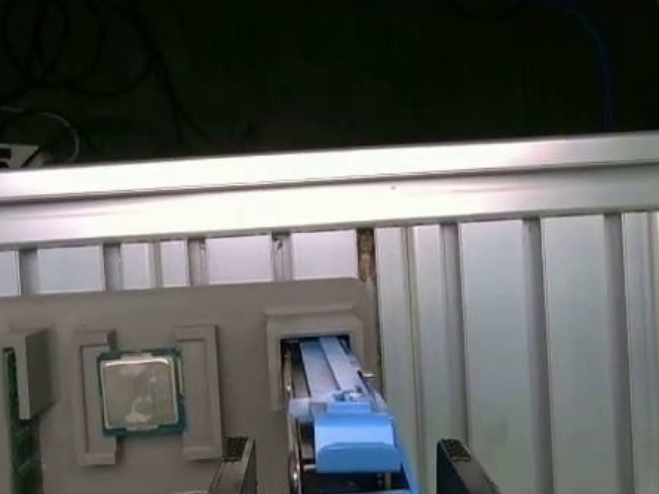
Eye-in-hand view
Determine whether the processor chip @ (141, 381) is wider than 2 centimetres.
yep
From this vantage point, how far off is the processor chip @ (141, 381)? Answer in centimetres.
25.7 centimetres
